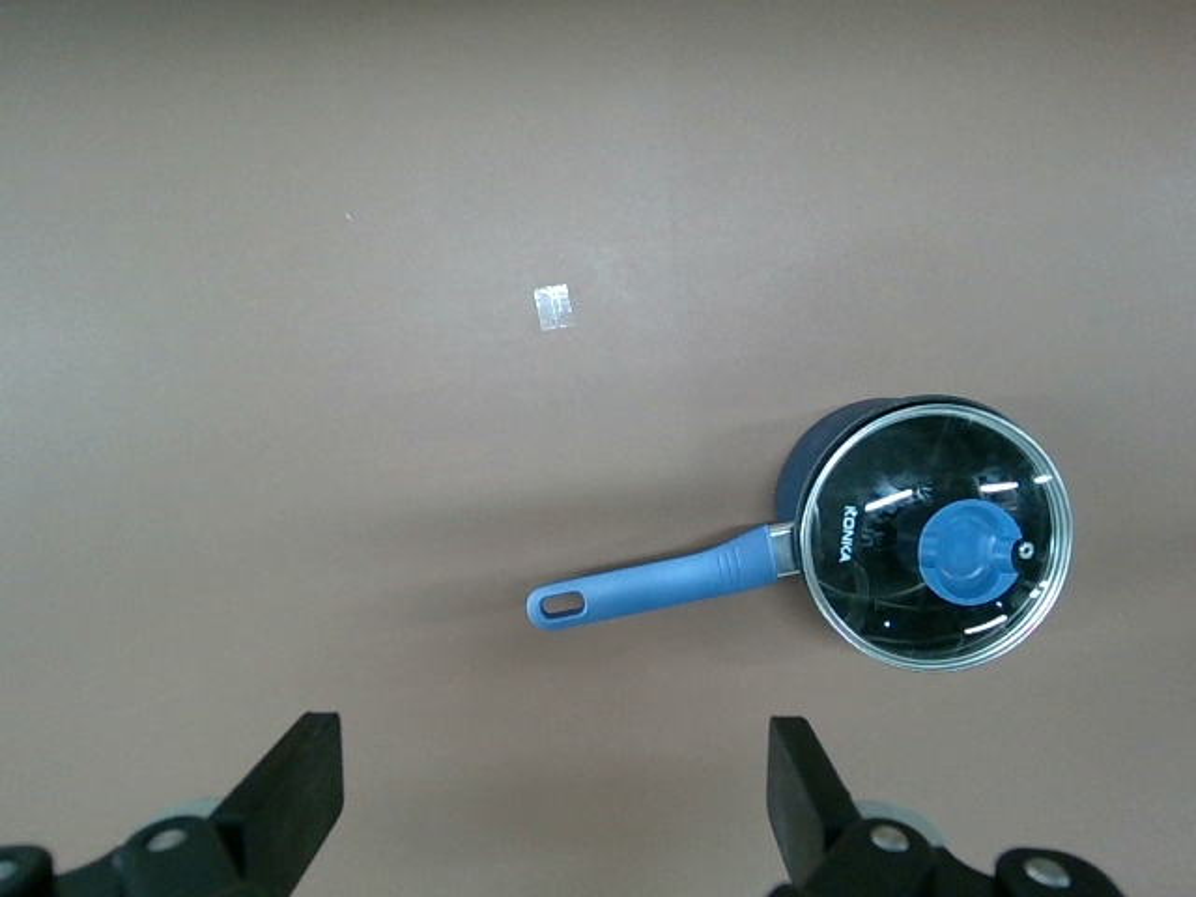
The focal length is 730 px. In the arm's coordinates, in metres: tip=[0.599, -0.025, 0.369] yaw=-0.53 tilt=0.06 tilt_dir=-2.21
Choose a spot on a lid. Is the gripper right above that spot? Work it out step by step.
Lid: at (937, 518)
Spot straight below the gripper: (593, 465)
Offset right in the picture ≈ 0.200 m
Offset up in the picture ≈ -0.016 m
Picture right, in the arm's axes = (cos(yaw), sin(yaw)) = (cos(-0.53), sin(-0.53)) = (0.863, -0.506)
Picture up, in the arm's axes = (-sin(yaw), cos(yaw)) = (0.506, 0.863)
Move = offset right × picture right + offset up × picture up = 0.200 × (0.863, -0.506) + (-0.016) × (0.506, 0.863) = (0.165, -0.115) m
Target = tip + move = (0.599, -0.025) + (0.165, -0.115) = (0.764, -0.140) m
Distance to move = √(0.165² + (-0.115)²) = 0.201 m
Lined up (within 0.02 m)? 0.201 ≥ 0.02, so no
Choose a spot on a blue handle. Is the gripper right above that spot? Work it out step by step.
Blue handle: at (740, 565)
Spot straight below the gripper: (593, 465)
Offset right in the picture ≈ 0.094 m
Offset up in the picture ≈ -0.053 m
Picture right, in the arm's axes = (cos(yaw), sin(yaw)) = (cos(-0.53), sin(-0.53)) = (0.863, -0.506)
Picture up, in the arm's axes = (-sin(yaw), cos(yaw)) = (0.506, 0.863)
Move = offset right × picture right + offset up × picture up = 0.094 × (0.863, -0.506) + (-0.053) × (0.506, 0.863) = (0.054, -0.093) m
Target = tip + move = (0.599, -0.025) + (0.054, -0.093) = (0.653, -0.118) m
Distance to move = √(0.054² + (-0.093)²) = 0.108 m
Lined up (within 0.02 m)? 0.108 ≥ 0.02, so no
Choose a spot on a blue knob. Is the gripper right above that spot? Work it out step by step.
Blue knob: at (965, 546)
Spot straight below the gripper: (593, 465)
Offset right in the picture ≈ 0.215 m
Offset up in the picture ≈ -0.031 m
Picture right, in the arm's axes = (cos(yaw), sin(yaw)) = (cos(-0.53), sin(-0.53)) = (0.863, -0.506)
Picture up, in the arm's axes = (-sin(yaw), cos(yaw)) = (0.506, 0.863)
Move = offset right × picture right + offset up × picture up = 0.215 × (0.863, -0.506) + (-0.031) × (0.506, 0.863) = (0.170, -0.136) m
Target = tip + move = (0.599, -0.025) + (0.170, -0.136) = (0.769, -0.161) m
Distance to move = √(0.170² + (-0.136)²) = 0.218 m
Lined up (within 0.02 m)? 0.218 ≥ 0.02, so no
